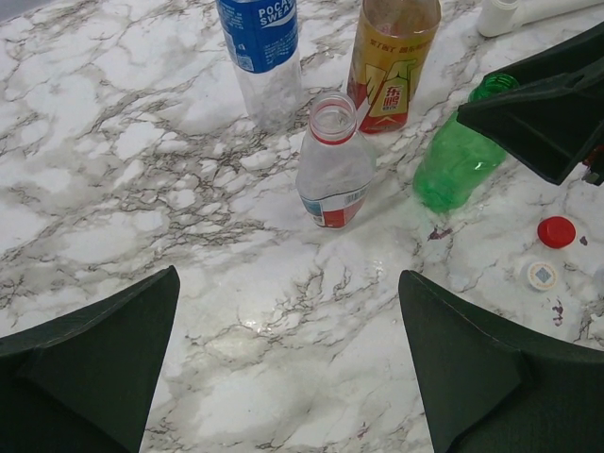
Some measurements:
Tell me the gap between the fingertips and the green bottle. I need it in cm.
21.3
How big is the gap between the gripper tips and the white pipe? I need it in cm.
44.2
